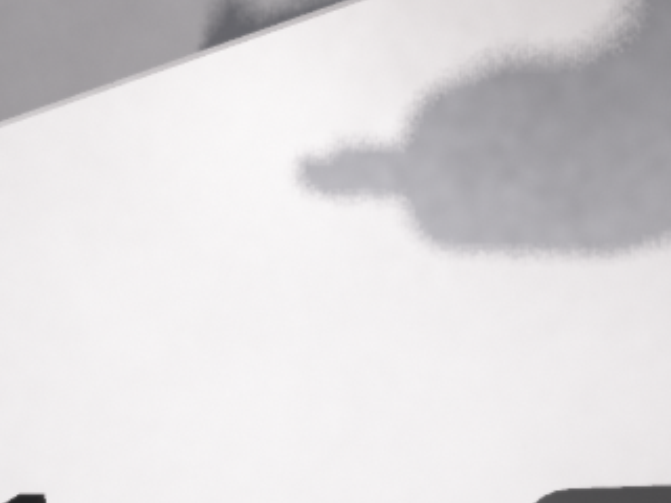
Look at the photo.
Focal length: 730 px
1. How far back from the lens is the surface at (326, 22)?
approx. 25.9 cm
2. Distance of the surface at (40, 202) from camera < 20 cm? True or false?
false
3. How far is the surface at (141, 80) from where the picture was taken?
approx. 27.1 cm
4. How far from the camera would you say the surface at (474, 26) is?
approx. 25.5 cm
